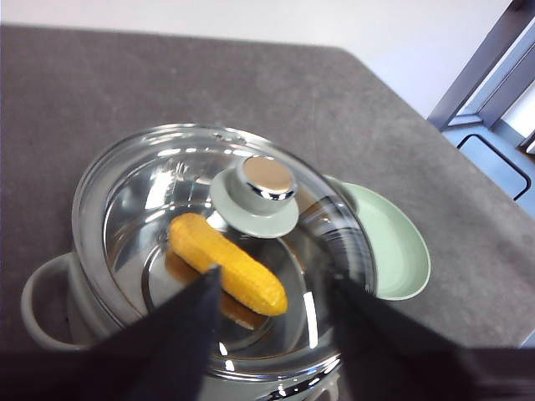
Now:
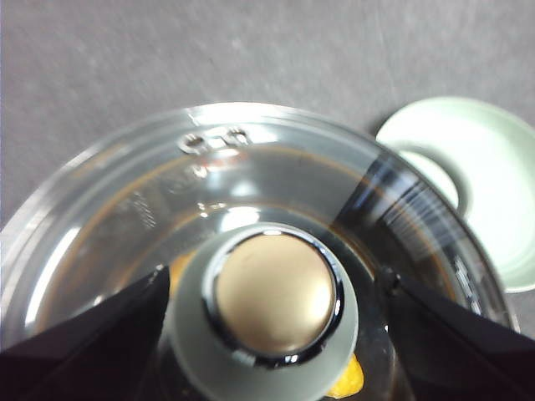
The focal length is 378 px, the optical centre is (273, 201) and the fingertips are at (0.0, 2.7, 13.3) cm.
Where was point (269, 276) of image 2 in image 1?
[267, 167]
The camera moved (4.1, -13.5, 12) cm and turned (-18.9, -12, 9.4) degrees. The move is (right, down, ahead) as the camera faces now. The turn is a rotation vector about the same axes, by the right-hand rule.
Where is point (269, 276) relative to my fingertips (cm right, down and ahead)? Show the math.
Same point in image 1: (267, 167)
Lens distortion: small
With the camera's turn undone = (267, 167) rotated by (18.9, 12, -9.4) degrees = (333, 25)
Disparity in y = 25 - 276 = -251 px
Pixels from centre = 25 - 201 = -176 px
Depth = (focal length * move down - pixels from centre * move ahead) / disparity = (378 * (-13.5) - (-176) * 12) / (-251) = (-5103 - (-2112)) / (-251) = -2991 / (-251) = 11.9 cm
Right of the camera = (x - centre x) * depth / focal length = (269 - 273) * 11.9 / 378 = -0.1 cm
Down from the camera = (y - centre y) * depth / focal length = (276 - 201) * 11.9 / 378 = 2.4 cm
From the fingertips = (right, down, depth) - fingertips = (-0.1, 2.4, 11.9) - (0.0, 2.7, 13.3) = (-0.1, -0.3, -1.4) cm
Is that point where the fingertips would close? yes
